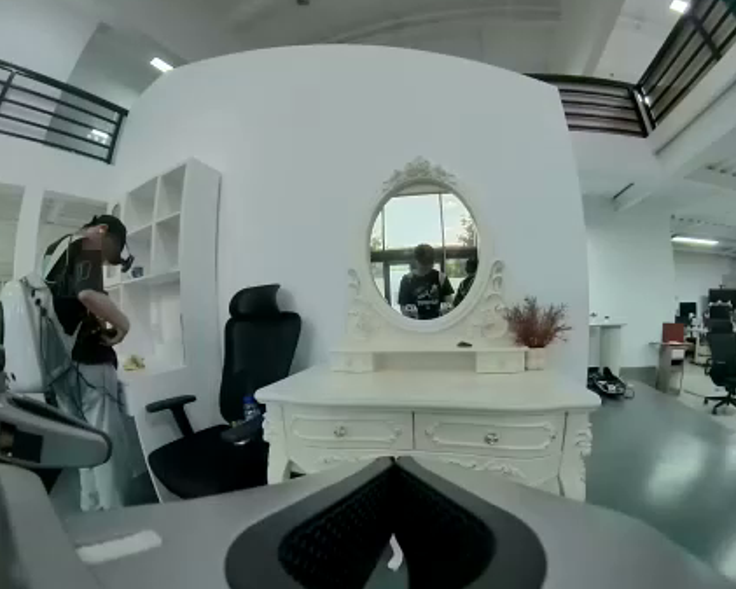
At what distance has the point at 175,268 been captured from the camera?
1323mm

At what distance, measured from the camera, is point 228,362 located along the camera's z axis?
126.7 cm

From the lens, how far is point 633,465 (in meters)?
0.933

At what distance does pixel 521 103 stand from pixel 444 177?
0.534 meters

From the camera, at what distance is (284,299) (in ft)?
4.295

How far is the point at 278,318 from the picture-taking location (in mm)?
1199

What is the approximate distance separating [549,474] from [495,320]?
1.832ft

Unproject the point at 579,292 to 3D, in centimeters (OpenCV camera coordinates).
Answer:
(81.2, -2.9, 83.5)

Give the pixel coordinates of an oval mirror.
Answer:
(423, 254)

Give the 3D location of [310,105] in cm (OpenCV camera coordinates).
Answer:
(-33.3, -103.4, 132.1)

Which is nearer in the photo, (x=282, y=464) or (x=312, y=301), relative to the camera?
(x=282, y=464)

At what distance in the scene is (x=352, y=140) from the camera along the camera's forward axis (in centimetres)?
119.4

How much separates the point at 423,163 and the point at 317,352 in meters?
0.945

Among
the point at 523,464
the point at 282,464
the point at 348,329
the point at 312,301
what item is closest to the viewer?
the point at 523,464

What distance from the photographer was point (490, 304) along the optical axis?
92.4 cm

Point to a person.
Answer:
(81, 345)

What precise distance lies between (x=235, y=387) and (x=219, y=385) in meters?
0.289

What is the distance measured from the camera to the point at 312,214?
125.5 cm

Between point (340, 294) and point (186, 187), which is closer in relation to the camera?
point (340, 294)
